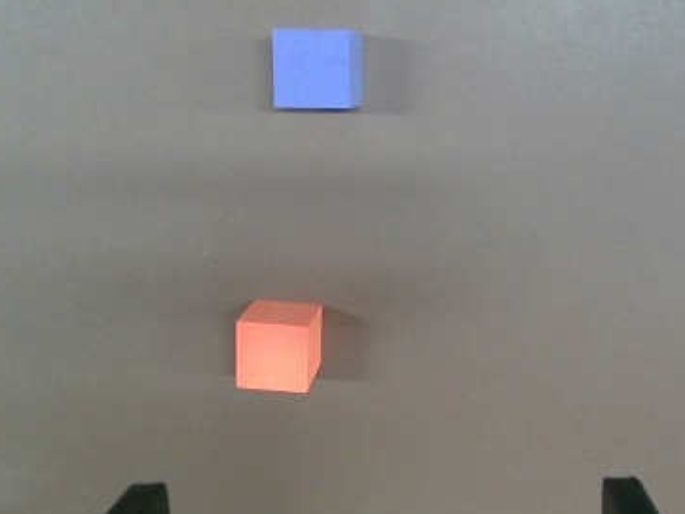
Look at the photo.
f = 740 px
How far does the camera sit from the spot at column 602, row 452 (cm)? Return JSON.
Answer:
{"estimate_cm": 66.1}
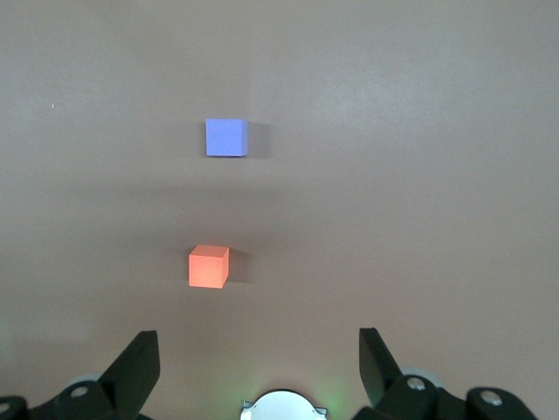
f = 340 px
How far does the camera sit from the spot at column 189, row 200 (cm)? Return JSON.
Answer:
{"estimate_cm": 65.2}
